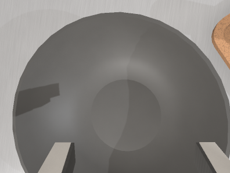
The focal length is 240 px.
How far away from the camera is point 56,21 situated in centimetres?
26.3

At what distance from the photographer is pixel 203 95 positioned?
0.645 ft

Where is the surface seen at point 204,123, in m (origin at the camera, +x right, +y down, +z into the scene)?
(0.075, 0.031, 0.200)

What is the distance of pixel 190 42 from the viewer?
0.173 m

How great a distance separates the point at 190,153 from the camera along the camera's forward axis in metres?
0.210

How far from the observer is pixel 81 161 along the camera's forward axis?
243 millimetres

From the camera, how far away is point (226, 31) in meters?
0.219

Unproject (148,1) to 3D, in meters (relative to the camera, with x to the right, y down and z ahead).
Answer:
(0.034, -0.085, 0.238)

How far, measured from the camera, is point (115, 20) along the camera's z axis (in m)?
0.191

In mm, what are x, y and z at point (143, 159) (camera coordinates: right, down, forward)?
(28, 73, 239)

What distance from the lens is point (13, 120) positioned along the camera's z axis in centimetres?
21.2

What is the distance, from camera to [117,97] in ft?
0.806
